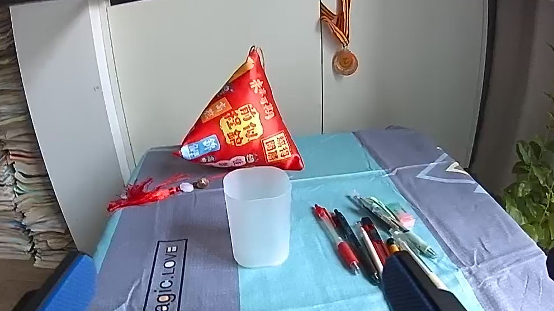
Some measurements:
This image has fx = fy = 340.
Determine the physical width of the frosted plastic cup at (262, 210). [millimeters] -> Probably around 65 millimeters.
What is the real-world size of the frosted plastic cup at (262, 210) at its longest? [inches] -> My estimate is 4.5 inches.
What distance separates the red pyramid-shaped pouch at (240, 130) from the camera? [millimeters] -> Somewhere near 521 millimeters.
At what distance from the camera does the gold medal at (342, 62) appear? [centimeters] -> It's 81.5 centimeters away.
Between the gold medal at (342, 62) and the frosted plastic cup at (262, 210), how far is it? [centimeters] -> ~60.4 centimeters
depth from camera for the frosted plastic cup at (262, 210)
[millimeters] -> Roughly 338 millimeters from the viewpoint.
